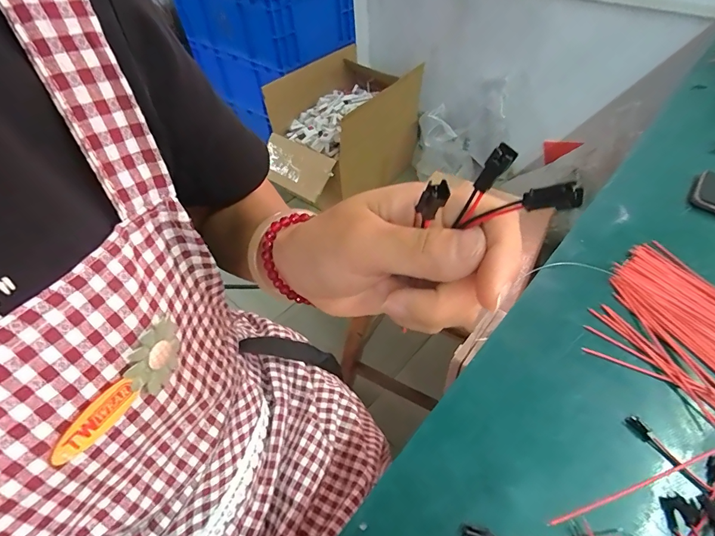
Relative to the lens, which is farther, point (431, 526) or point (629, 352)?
point (629, 352)

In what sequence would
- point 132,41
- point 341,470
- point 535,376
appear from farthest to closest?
point 341,470
point 535,376
point 132,41

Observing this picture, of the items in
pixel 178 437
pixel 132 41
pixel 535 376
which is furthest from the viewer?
pixel 535 376

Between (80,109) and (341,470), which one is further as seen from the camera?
(341,470)

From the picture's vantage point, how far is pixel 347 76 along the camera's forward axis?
5.113 ft

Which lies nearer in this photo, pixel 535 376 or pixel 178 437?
pixel 178 437

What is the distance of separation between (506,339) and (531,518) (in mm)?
130

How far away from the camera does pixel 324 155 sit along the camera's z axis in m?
1.301

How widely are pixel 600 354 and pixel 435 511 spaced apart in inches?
7.46

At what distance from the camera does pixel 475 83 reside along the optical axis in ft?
4.757

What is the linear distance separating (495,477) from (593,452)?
0.078 metres

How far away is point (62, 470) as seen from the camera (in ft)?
0.613

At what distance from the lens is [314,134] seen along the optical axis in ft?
4.470

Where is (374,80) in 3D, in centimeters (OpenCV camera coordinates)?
(7.4, -76.3, 155.6)

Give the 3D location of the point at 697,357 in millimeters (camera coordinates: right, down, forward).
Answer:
(288, 75, 319)

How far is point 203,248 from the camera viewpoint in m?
0.239

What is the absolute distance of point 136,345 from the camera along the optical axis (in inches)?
7.82

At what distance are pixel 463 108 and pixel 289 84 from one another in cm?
70.4

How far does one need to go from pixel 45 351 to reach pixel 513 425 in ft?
0.951

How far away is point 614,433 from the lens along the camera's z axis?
0.950 ft

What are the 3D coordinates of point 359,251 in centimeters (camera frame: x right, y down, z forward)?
(0.1, -0.7, 16.4)

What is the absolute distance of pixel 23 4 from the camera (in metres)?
0.156

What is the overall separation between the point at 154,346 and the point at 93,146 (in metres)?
0.099
